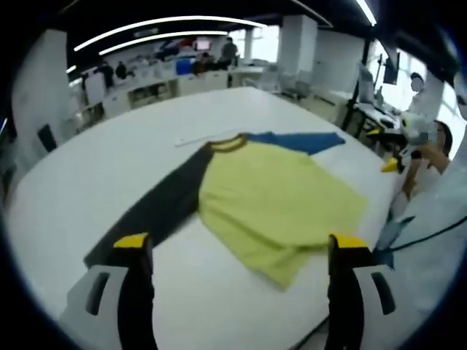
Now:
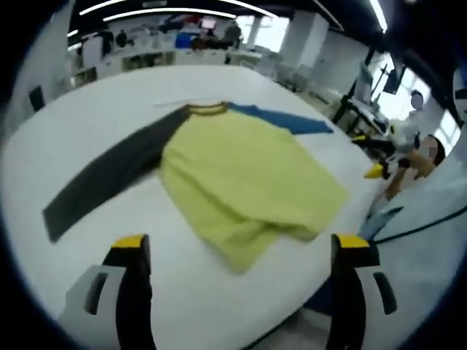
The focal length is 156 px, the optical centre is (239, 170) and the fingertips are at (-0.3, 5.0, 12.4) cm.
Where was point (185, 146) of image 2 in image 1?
[217, 187]
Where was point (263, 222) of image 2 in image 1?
[297, 246]
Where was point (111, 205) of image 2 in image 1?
[160, 251]
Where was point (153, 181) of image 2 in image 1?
[196, 225]
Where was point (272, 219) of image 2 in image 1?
[303, 242]
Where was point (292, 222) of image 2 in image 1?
[320, 241]
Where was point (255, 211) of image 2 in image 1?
[288, 237]
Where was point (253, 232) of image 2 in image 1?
[290, 256]
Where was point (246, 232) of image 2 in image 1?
[285, 257]
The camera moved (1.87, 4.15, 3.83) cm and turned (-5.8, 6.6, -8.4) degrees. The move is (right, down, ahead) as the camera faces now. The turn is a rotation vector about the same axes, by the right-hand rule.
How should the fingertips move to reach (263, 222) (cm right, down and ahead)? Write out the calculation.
In image 1: (297, 246)
Lens distortion: too large to triangulate
Estimated depth: about 21.2 cm
Right of the camera: about 3.5 cm
Down from the camera: about 7.4 cm
From the fingertips = (right, down, depth) - fingertips = (3.5, 7.4, 21.2) - (-0.3, 5.0, 12.4) = (3.8, 2.4, 8.8) cm
Is that point where the fingertips would close? no
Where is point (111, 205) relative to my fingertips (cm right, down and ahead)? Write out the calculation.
In image 1: (160, 251)
Lens distortion: too large to triangulate
Estimated depth: about 17.9 cm
Right of the camera: about -20.3 cm
Down from the camera: about 5.6 cm
From the fingertips = (right, down, depth) - fingertips = (-20.3, 5.6, 17.9) - (-0.3, 5.0, 12.4) = (-20.0, 0.6, 5.5) cm
Is that point where the fingertips would close? no
